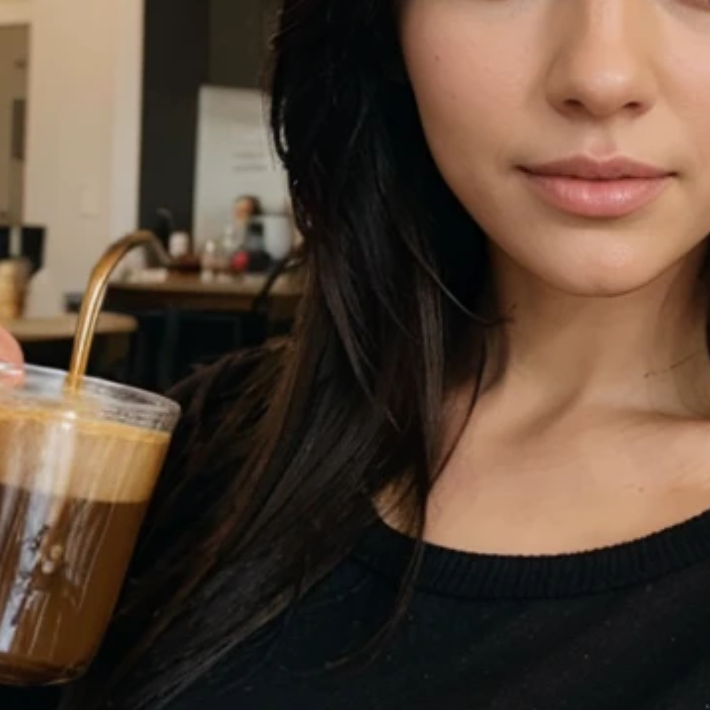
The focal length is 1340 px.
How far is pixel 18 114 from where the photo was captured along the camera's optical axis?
7.65m

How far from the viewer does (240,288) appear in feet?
15.8

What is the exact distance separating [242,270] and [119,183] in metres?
0.76

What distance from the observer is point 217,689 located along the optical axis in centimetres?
75

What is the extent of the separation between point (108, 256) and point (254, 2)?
529cm

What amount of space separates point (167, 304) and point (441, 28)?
439 centimetres

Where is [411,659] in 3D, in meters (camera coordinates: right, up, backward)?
(0.03, -0.16, -0.72)

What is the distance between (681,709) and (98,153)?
18.8 ft

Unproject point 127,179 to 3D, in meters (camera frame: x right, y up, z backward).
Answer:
(-0.96, 0.75, -5.77)

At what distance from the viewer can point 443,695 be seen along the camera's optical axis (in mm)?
687

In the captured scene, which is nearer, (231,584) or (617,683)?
(617,683)

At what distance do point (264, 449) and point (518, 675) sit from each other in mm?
302

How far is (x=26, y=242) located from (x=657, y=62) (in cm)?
571

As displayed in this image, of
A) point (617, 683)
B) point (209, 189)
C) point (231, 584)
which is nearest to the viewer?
point (617, 683)

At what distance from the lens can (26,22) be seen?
631 centimetres

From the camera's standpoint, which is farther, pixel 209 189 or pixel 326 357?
pixel 209 189

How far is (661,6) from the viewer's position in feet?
2.31

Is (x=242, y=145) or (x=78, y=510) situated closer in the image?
(x=78, y=510)

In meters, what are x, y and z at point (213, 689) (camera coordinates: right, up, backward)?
(-0.08, -0.18, -0.75)

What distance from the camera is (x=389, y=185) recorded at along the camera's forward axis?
0.99 meters

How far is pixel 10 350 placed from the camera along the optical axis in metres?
0.81

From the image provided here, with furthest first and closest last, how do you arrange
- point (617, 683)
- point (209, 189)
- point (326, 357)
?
point (209, 189) → point (326, 357) → point (617, 683)

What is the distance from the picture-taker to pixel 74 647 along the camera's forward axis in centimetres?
77
